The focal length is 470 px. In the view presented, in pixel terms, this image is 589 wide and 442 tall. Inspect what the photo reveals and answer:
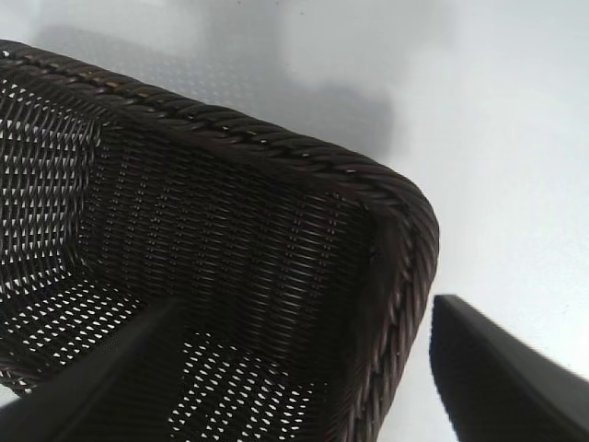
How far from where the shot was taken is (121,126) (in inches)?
13.55

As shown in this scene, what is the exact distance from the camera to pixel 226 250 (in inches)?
12.85

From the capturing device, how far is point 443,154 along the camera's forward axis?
0.955 feet

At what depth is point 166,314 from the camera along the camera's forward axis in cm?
10.7

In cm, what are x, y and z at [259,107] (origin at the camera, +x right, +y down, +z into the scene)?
(-2.6, -7.1, 32.2)

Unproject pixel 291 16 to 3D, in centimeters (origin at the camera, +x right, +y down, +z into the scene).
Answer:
(-0.4, -13.0, 31.6)

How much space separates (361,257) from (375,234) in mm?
17

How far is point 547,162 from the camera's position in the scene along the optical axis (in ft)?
0.907

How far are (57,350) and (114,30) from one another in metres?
0.227

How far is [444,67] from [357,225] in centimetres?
11.0

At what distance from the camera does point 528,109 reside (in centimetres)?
27.9

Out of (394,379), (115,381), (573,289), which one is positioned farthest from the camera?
(573,289)

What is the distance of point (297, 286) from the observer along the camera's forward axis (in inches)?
12.34

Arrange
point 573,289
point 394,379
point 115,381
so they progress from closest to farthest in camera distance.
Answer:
point 115,381 < point 394,379 < point 573,289

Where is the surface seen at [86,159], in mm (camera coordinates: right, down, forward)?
(-155, -38, 351)

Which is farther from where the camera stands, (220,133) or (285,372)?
(285,372)

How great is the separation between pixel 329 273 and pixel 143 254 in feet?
0.451

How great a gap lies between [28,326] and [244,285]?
138 mm

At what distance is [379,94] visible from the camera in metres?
0.301

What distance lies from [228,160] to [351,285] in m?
0.118

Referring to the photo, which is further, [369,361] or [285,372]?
[285,372]

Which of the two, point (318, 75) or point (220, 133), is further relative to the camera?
point (318, 75)

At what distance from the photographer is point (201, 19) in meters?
0.333
